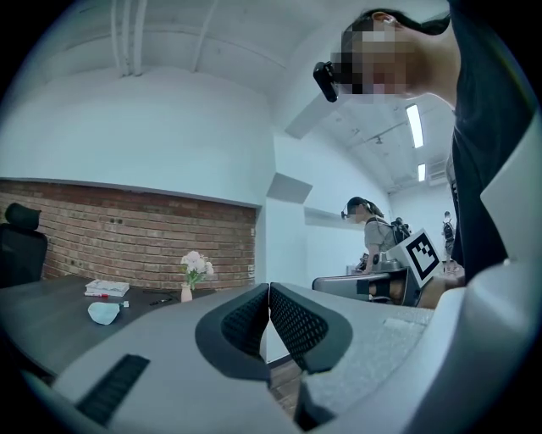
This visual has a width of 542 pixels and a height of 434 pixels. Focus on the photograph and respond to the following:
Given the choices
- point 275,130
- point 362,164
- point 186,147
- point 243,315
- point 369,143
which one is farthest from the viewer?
point 362,164

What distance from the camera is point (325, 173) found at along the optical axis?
1.618m

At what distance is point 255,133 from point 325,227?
4.614 ft

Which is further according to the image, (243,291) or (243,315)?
(243,291)

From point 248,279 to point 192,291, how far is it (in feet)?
1.467

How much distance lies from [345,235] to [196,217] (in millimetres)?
2041

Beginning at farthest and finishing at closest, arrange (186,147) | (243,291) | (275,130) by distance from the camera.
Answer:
(275,130)
(186,147)
(243,291)

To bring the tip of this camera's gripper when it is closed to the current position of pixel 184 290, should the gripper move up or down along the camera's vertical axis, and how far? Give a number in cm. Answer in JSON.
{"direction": "down", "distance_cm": 30.8}

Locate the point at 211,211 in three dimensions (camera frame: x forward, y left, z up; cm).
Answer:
(96.4, 47.5, 5.8)

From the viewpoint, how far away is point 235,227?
104.2 centimetres

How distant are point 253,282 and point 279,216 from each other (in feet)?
1.999

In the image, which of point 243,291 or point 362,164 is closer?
point 243,291

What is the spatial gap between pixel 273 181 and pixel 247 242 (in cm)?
54.4

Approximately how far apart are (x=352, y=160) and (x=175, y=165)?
3034mm

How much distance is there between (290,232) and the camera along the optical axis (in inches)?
41.94

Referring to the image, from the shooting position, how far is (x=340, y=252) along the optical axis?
1.720 metres

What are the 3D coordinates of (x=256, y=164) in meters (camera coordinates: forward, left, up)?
(1.090, 0.134, 0.489)

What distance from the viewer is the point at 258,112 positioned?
1.254m

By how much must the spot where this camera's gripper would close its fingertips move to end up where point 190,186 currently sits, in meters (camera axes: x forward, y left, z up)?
(0.676, 0.558, 0.272)

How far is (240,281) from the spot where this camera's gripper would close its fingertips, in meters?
1.015

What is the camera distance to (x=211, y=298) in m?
0.078

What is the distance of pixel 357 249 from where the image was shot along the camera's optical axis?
2.030 meters

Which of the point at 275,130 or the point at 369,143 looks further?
the point at 369,143

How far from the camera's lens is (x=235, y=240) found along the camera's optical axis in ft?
3.352

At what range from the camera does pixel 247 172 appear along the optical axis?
3.385 ft

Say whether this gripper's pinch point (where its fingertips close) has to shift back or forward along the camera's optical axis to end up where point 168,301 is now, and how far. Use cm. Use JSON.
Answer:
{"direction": "forward", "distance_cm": 42.8}

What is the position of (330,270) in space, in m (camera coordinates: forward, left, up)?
(1.544, -0.787, -0.690)
